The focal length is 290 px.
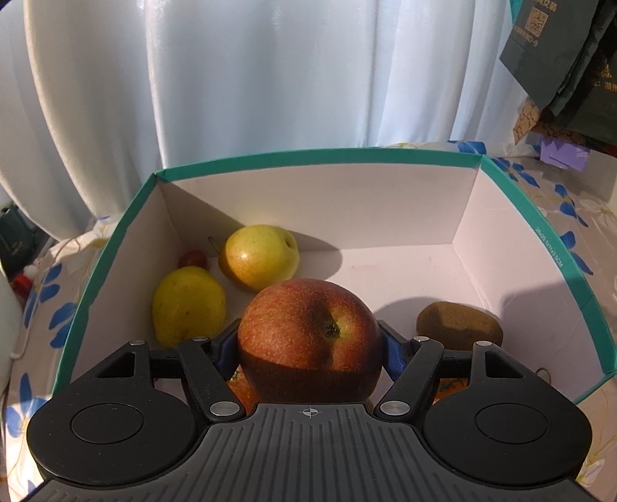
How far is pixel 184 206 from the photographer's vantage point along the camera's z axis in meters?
0.231

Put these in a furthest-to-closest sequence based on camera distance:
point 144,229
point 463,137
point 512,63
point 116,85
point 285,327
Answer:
point 463,137 → point 512,63 → point 116,85 → point 144,229 → point 285,327

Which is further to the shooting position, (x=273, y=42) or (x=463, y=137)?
(x=463, y=137)

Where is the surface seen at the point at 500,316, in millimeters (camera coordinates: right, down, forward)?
(165, 53, 204)

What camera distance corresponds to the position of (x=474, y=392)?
60 mm

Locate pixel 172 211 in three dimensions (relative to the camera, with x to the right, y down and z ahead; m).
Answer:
(-0.120, -0.038, 0.233)

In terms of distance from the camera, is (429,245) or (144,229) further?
(429,245)

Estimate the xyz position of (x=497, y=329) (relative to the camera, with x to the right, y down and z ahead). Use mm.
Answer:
(140, 55, 176)

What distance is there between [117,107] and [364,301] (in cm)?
36.7

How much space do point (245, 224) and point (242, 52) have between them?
225 mm

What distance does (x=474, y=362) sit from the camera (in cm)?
7.7

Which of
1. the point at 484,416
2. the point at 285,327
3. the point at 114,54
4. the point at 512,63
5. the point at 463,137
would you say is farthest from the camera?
the point at 463,137

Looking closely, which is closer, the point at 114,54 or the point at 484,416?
the point at 484,416

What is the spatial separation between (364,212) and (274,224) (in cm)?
8.0

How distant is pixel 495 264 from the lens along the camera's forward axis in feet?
0.695

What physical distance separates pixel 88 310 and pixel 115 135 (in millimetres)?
284

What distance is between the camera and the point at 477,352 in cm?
8.3

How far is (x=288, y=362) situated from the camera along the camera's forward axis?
0.096m

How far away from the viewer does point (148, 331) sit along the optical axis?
18.3 cm

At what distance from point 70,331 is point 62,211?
0.345 meters

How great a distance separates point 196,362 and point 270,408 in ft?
0.111

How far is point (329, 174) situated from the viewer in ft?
0.723

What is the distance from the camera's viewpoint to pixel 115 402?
2.08 inches
